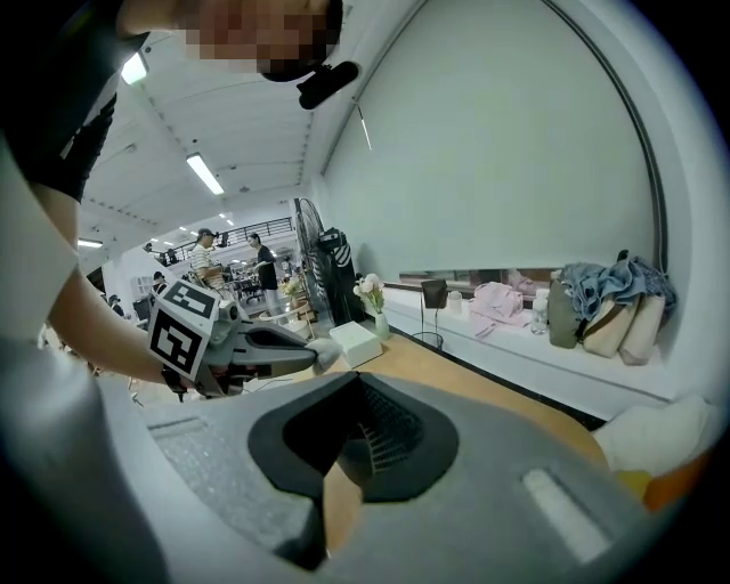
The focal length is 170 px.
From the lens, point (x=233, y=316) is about 18.4 cm away.
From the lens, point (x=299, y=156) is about 252.1 cm away.
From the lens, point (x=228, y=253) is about 455.7 cm away.
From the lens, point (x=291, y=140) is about 205.1 cm away.
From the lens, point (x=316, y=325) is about 253.0 cm away.
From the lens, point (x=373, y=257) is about 204.1 cm away.
